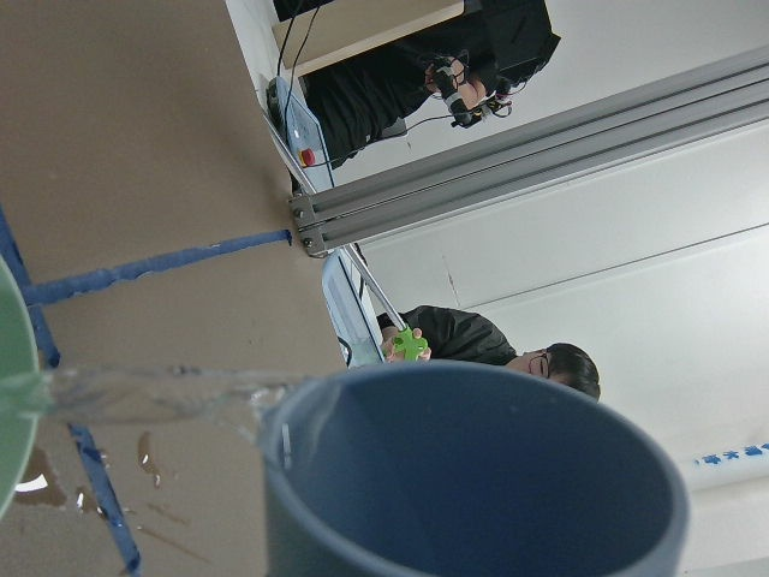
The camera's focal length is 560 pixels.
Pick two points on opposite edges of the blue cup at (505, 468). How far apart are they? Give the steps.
True span ≈ 9.5 cm
Endpoints: (266, 468), (675, 468)
Span in pixels = 675 − 266 = 409 px
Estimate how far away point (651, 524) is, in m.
0.130
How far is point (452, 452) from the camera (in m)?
0.164
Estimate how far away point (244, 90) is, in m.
0.571
